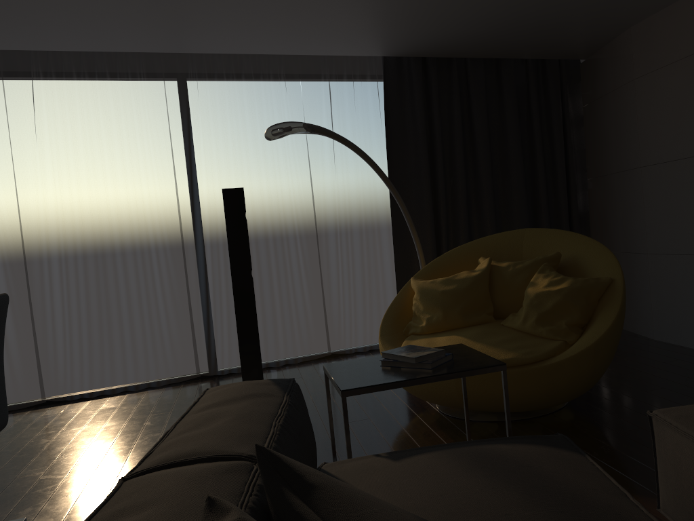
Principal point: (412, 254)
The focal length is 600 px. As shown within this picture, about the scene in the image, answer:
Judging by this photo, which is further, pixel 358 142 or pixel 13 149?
pixel 358 142

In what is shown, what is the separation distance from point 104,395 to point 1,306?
258 centimetres

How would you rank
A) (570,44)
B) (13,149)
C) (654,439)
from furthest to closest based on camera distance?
(570,44)
(13,149)
(654,439)

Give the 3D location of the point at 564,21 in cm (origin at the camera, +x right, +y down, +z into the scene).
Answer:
(113, -173, 443)

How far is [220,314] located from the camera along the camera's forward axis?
4.90 metres

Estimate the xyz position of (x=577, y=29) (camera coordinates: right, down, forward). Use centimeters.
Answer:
(129, -175, 465)

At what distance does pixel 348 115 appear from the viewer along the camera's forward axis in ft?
17.4

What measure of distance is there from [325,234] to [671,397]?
3105 millimetres

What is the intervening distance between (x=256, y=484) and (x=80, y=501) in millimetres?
2122

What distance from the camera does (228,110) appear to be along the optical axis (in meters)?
4.93

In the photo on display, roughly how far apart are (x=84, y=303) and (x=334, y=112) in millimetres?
2546

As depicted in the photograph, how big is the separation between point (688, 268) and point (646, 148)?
3.30ft

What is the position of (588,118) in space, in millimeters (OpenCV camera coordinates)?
(1670, -1289, 5650)

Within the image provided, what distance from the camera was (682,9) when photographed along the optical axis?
13.7 ft

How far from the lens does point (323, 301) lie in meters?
5.23

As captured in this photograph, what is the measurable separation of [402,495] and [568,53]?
4.76 metres

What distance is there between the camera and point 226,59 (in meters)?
4.94

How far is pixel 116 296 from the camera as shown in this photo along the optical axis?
466cm

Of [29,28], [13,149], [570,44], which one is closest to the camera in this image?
[29,28]

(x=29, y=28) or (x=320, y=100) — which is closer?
(x=29, y=28)

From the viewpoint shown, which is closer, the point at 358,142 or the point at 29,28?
the point at 29,28

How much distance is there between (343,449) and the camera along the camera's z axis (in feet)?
9.85

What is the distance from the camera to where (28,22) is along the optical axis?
3.55 m
